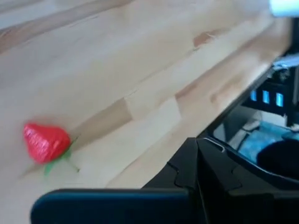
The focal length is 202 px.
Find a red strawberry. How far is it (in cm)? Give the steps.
Position in the image: (45, 143)
Edge pixels: (42, 163), (48, 125)
Size in pixels = √((48 - 42)² + (163 - 125)²) = 38 px
True size ≈ 3.2 cm
Depth = focal length · true size / size in pixels = 202 · 3.2 / 38 = 17.0 cm
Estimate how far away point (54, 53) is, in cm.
16.6
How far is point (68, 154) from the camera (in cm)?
19.8
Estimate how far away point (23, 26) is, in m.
0.15
